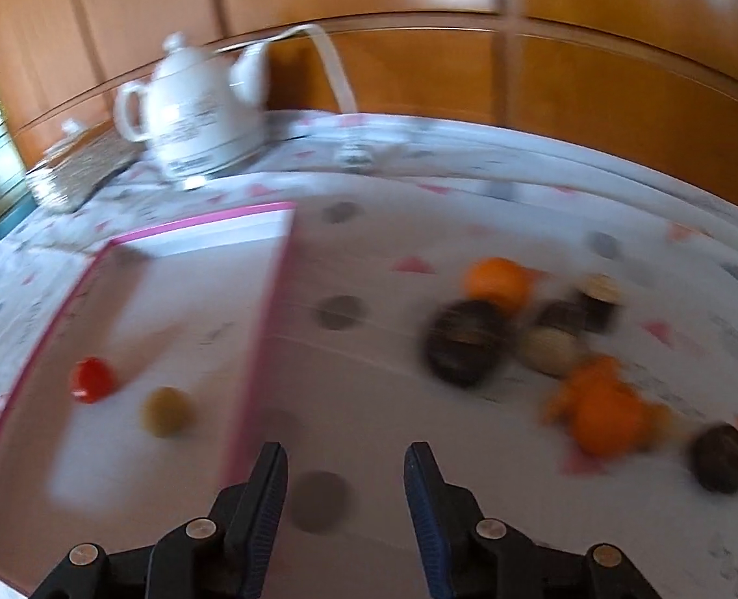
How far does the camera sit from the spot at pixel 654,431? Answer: It's about 15.3 centimeters away.
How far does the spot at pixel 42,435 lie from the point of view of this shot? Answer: Roughly 19.1 centimeters.
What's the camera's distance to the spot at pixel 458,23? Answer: That's 35.1 centimeters.
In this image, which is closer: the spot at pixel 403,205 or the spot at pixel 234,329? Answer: Pretty sure it's the spot at pixel 234,329.
